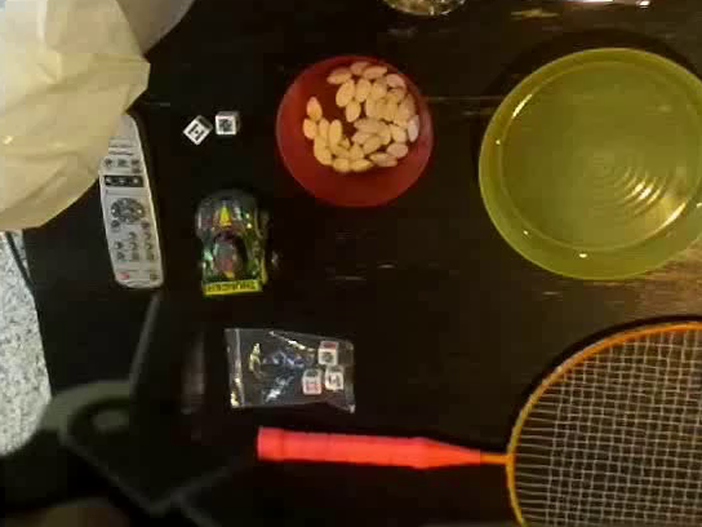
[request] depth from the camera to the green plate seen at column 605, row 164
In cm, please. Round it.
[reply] I'd estimate 76 cm.
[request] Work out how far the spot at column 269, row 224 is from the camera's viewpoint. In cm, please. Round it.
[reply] 83 cm from the camera.
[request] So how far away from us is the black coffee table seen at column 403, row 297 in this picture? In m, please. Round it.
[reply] 0.84 m or so.
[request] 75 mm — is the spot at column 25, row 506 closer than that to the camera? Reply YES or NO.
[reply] NO
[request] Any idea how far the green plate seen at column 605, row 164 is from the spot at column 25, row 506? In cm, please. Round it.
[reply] Close to 70 cm.
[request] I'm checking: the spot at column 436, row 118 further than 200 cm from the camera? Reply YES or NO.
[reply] NO
